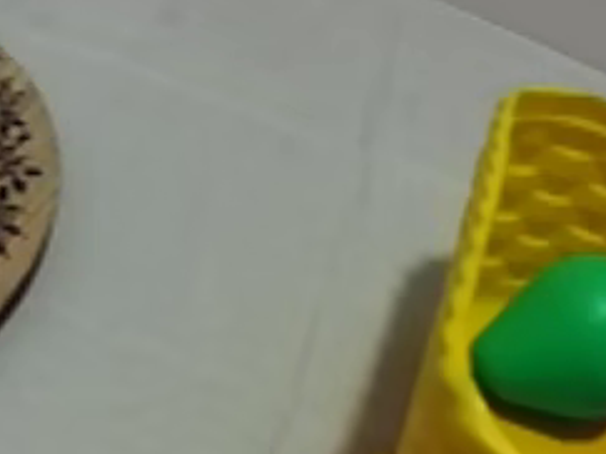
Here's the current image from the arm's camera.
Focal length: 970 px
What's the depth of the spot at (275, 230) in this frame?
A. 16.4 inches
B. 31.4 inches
A.
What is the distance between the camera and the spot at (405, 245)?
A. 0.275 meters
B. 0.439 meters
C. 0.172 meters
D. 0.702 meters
B.
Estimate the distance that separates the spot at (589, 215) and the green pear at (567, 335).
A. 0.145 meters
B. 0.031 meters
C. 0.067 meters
C.
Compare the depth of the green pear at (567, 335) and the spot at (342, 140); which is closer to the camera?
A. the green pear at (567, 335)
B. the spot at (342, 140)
A.
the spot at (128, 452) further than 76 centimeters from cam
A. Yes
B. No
B.
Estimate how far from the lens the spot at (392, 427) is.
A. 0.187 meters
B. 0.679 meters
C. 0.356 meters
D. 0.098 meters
C.
